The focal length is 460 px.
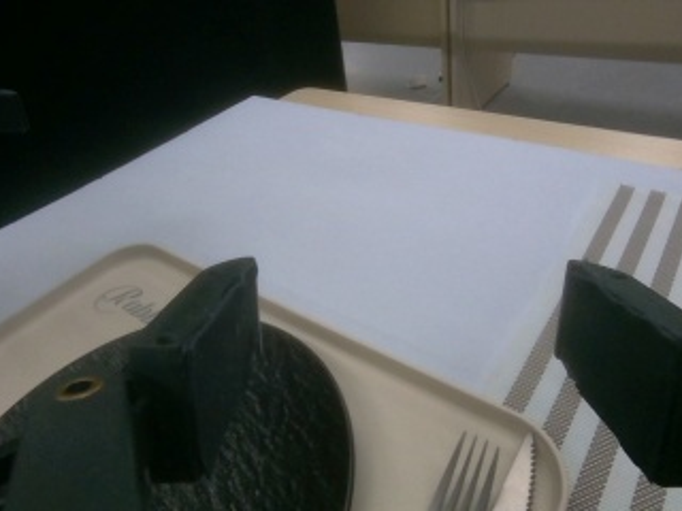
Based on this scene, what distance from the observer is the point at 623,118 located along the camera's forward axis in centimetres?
168.9

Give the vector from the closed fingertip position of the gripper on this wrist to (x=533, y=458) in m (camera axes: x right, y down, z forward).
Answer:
(0.076, 0.087, 0.099)

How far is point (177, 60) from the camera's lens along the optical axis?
1061 mm

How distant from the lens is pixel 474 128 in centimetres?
50.7

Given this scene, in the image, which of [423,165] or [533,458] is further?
[423,165]

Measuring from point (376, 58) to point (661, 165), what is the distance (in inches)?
95.30

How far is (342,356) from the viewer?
0.28m

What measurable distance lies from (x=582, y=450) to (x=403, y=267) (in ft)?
0.55

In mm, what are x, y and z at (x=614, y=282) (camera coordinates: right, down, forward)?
(52, 5, 84)

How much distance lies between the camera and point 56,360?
0.32 meters

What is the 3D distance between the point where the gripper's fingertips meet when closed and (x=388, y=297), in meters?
0.21

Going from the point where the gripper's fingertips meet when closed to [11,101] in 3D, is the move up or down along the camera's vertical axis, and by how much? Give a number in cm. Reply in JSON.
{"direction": "up", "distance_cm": 10.5}

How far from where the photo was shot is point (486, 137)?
18.47 inches

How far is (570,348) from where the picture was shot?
92mm

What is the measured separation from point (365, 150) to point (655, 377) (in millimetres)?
440

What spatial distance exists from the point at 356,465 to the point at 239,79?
3.714ft

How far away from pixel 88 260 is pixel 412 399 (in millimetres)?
313

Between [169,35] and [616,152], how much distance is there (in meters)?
0.96

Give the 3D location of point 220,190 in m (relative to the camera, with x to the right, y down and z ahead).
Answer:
(-0.120, -0.065, 0.470)

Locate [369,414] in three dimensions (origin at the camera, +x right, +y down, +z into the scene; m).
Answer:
(0.016, 0.087, 0.252)

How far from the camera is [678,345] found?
0.210ft

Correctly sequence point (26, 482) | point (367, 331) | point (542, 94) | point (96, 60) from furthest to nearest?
point (542, 94)
point (96, 60)
point (367, 331)
point (26, 482)

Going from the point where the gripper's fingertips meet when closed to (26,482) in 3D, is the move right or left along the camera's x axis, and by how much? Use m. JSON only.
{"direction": "left", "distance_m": 0.047}

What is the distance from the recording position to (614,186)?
37.3 centimetres

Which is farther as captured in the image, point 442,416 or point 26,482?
point 442,416

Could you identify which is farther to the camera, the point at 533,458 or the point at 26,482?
the point at 533,458

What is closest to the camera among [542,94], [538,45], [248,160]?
[248,160]
